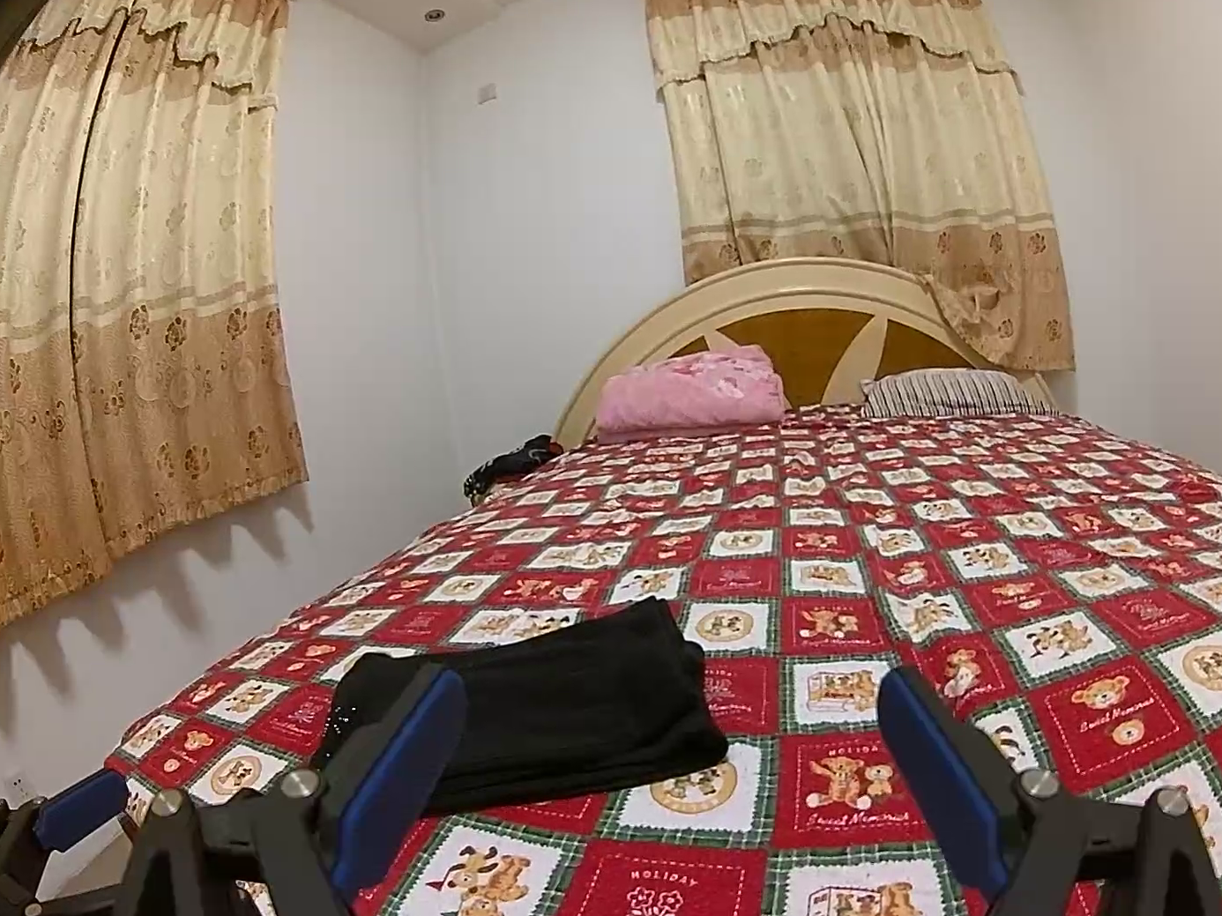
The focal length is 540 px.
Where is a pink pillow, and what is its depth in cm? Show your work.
Pixel: (710, 388)
Opposite edges: (600, 400), (781, 382)
Span in pixels = √((781 − 600)² + (400 − 382)²) = 182 px
Physical span ≈ 56.0 cm
Distance from the camera = focal length × physical span ÷ span in pixels = 540 × 56.0 ÷ 182 = 166.2 cm
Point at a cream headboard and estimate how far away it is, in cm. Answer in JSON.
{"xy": [838, 324], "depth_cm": 175.3}
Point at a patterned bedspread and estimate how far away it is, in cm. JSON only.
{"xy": [867, 532], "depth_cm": 62.6}
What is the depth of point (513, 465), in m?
1.84
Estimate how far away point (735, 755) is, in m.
0.31
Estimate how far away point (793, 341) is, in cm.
180.4
